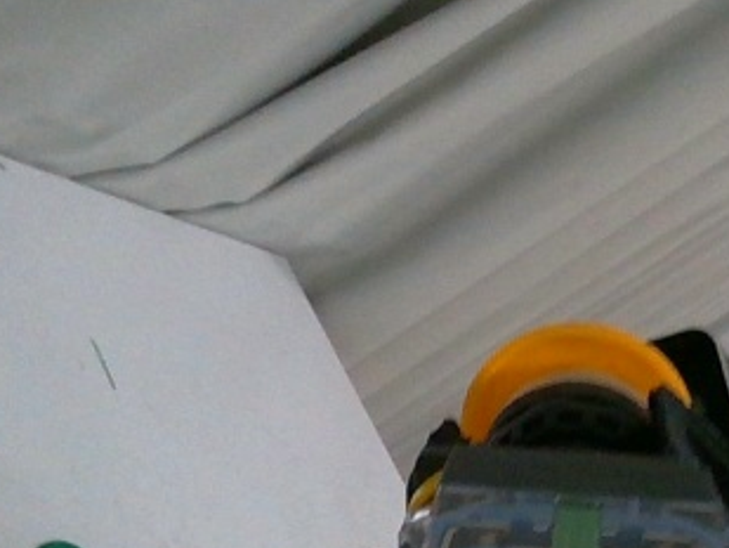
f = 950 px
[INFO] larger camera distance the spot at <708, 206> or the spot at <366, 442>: the spot at <708, 206>
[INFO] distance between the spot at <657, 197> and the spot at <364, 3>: 56 centimetres
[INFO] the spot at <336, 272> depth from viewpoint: 102 centimetres
